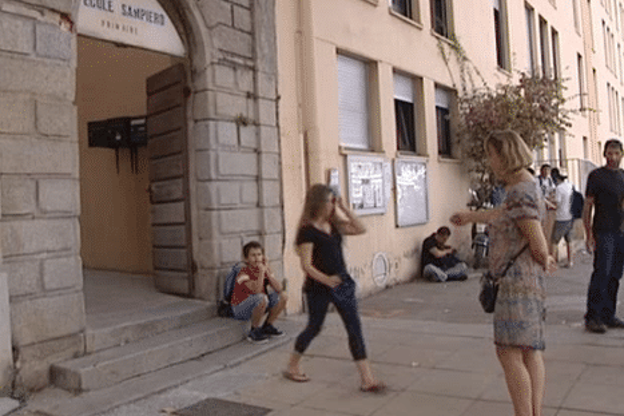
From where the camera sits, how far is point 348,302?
453cm

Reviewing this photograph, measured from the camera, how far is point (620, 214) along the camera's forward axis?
568 centimetres

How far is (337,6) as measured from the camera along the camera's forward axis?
8.54 meters

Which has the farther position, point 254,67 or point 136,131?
point 136,131

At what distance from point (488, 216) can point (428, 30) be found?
8228 mm

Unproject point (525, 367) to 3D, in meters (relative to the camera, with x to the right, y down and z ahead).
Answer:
(1.19, 0.88, 3.43)

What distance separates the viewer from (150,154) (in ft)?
23.6

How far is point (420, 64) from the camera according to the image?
10.7 meters

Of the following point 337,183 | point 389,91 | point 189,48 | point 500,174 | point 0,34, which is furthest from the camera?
point 389,91

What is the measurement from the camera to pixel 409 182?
10.0m

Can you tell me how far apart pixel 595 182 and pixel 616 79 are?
89.4 feet

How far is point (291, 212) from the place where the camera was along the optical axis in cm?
749

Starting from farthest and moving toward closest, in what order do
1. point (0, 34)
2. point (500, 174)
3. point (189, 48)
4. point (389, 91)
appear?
point (389, 91) > point (189, 48) > point (0, 34) > point (500, 174)

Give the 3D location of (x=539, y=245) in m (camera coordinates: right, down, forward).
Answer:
(1.20, 0.20, 3.24)

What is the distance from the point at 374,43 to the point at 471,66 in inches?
153

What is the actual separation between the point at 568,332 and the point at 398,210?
4.08 meters

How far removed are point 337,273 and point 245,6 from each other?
3.72 m

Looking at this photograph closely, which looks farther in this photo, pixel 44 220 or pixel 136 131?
pixel 136 131

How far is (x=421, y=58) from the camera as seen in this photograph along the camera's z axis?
423 inches

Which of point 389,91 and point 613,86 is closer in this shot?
point 389,91

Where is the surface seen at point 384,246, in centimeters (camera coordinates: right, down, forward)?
(109, 58, 930)

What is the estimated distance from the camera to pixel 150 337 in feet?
18.0

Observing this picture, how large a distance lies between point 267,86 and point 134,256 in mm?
3329
